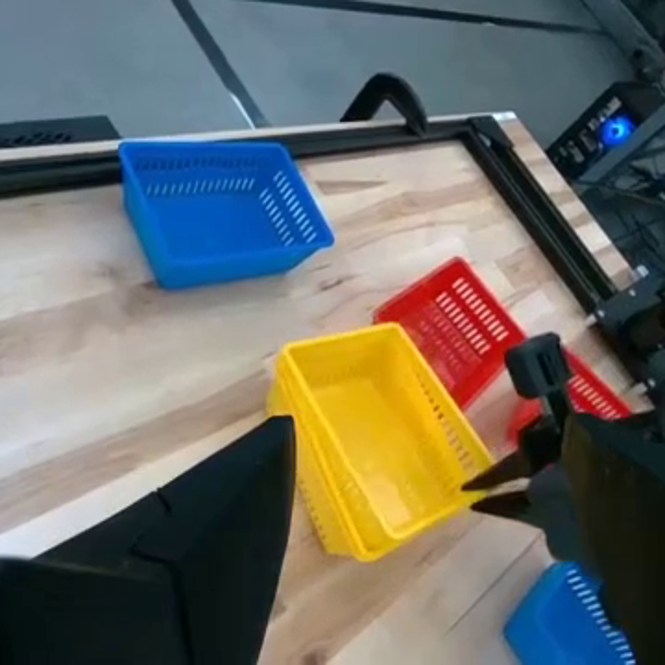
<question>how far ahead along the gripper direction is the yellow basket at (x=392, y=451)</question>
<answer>about 0.343 m</answer>
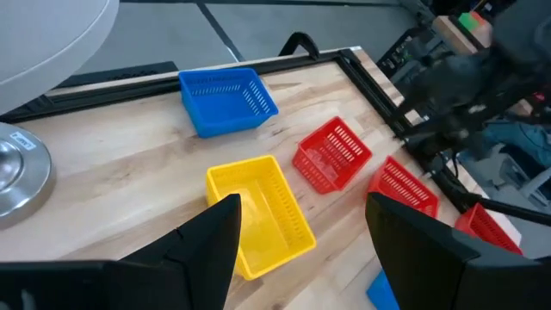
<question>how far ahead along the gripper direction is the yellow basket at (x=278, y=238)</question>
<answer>about 0.274 m</answer>
